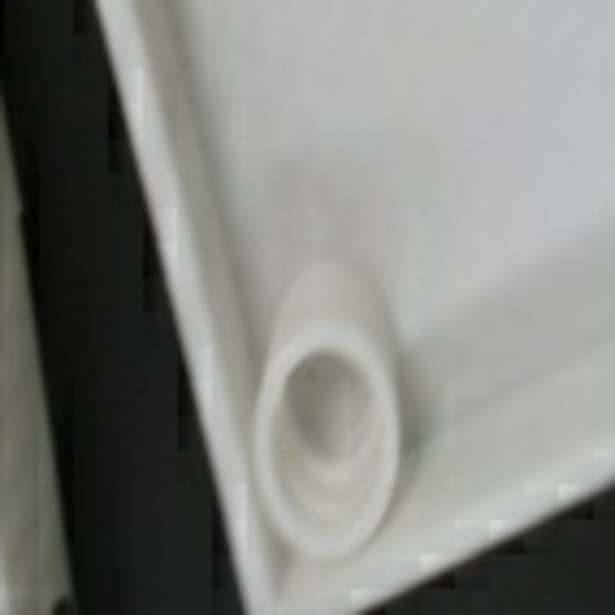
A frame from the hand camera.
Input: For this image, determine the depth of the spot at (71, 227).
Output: 0.18 meters
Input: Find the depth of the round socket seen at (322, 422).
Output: 0.18 meters
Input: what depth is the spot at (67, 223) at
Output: 0.18 meters
